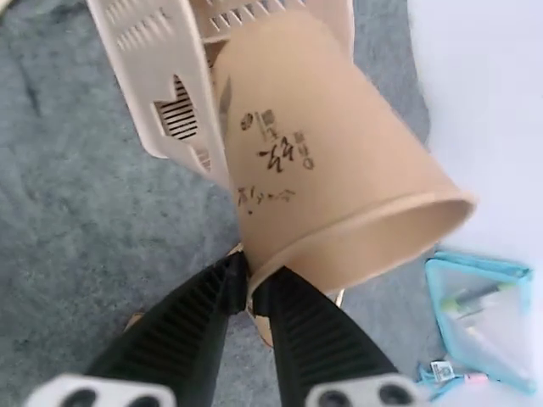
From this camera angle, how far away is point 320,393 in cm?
7.7

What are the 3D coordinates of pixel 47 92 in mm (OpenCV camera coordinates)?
(-149, -71, 246)

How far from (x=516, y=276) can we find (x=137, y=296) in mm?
435

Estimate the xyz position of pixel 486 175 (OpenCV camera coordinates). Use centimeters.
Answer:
(24.4, -3.4, 45.5)

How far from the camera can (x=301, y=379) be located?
3.29 inches

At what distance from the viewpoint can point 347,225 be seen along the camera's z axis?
9.8 cm

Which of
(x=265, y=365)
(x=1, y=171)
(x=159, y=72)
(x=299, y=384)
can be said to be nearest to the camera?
(x=299, y=384)

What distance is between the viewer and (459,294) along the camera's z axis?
21.63 inches

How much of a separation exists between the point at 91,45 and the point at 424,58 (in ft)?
1.14

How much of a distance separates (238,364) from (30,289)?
212 mm

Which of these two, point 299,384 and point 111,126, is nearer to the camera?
point 299,384

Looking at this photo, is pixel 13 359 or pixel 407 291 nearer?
pixel 13 359

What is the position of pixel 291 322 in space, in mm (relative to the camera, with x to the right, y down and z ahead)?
(3, 31, 101)

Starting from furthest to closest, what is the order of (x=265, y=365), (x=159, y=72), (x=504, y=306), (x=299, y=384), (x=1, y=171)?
(x=504, y=306), (x=265, y=365), (x=1, y=171), (x=159, y=72), (x=299, y=384)

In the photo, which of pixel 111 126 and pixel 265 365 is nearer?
pixel 111 126

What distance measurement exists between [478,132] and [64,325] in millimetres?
448

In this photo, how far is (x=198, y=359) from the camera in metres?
0.09

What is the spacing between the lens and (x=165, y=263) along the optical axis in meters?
0.32

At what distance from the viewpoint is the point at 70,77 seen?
0.827ft

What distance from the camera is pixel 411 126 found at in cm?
47.7

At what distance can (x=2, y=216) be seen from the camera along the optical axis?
24.5 cm

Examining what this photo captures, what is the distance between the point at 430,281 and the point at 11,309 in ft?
1.70

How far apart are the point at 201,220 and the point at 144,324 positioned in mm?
242
